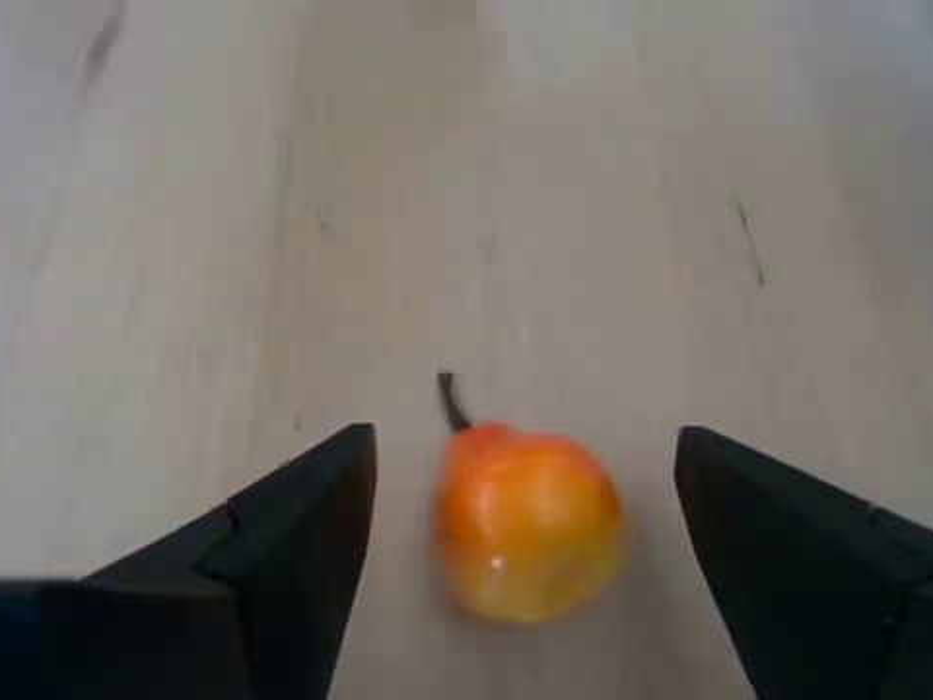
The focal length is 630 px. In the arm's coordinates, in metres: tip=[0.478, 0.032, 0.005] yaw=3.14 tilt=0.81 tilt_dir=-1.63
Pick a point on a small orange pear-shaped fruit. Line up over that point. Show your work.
Small orange pear-shaped fruit: at (527, 520)
Where the gripper would land: (534, 455)
Offset right in the image ≈ -0.003 m
Offset up in the image ≈ -0.012 m
Image right, in the arm's axes = (cos(yaw), sin(yaw)) = (cos(3.14), sin(3.14)) = (-1.000, 0.002)
Image up, in the arm's axes = (-sin(yaw), cos(yaw)) = (-0.002, -1.000)
Move = offset right * image right + offset up * image up = -0.003 * (-1.000, 0.002) + (-0.012) * (-0.002, -1.000) = (0.003, 0.012) m
Target = tip + move = (0.478, 0.032) + (0.003, 0.012) = (0.481, 0.044) m
Length of the move = sqrt(0.003^2 + 0.012^2) = 0.012 m
Already lined up (within 0.02 m)? 0.012 < 0.02, so yes
